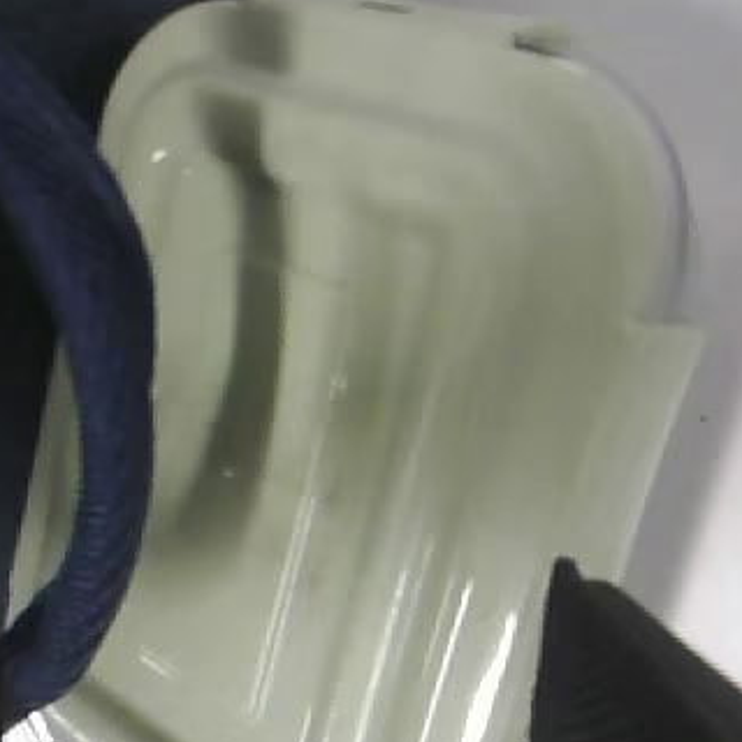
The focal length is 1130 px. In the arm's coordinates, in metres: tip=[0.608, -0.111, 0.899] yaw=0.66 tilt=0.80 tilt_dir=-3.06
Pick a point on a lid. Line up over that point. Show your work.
Lid: at (390, 504)
Going straight down, the gripper lands at: (492, 591)
Offset right in the picture ≈ -0.015 m
Offset up in the picture ≈ 0.012 m
Picture right, in the arm's axes = (cos(yaw), sin(yaw)) = (cos(0.66), sin(0.66)) = (0.790, 0.613)
Picture up, in the arm's axes = (-sin(yaw), cos(yaw)) = (-0.613, 0.790)
Move = offset right · picture right + offset up · picture up = -0.015 · (0.790, 0.613) + 0.012 · (-0.613, 0.790) = (-0.019, 0.000) m
Goal = tip + move = (0.608, -0.111) + (-0.019, 0.000) = (0.589, -0.111) m
Length of the move = √((-0.019)² + 0.000²) = 0.019 m
Lined up before moving (within 0.02 m)? 0.019 < 0.02, so yes
